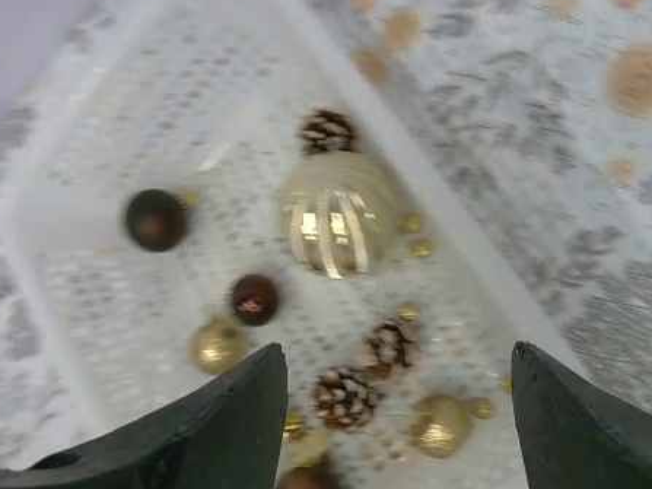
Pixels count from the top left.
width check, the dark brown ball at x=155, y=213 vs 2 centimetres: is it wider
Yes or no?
yes

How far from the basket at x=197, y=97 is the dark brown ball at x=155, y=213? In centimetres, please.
9.3 centimetres

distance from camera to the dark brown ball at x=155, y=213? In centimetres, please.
41.0 centimetres

